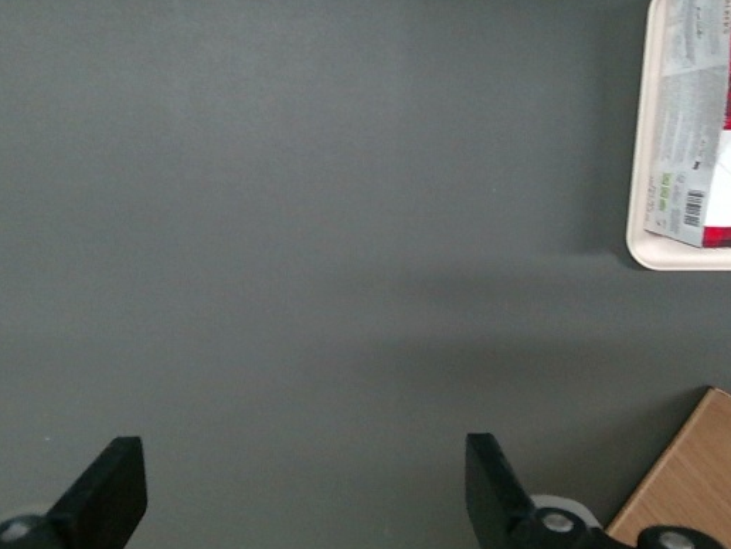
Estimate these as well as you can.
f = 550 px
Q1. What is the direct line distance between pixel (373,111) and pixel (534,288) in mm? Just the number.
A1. 235

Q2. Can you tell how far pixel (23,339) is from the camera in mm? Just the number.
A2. 569

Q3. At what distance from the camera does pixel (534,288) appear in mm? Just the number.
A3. 554

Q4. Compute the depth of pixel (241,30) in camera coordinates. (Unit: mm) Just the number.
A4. 496

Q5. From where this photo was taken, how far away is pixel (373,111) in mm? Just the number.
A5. 513

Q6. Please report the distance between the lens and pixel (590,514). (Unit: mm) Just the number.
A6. 609

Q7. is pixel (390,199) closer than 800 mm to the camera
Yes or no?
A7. yes

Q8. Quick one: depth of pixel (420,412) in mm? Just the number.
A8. 587

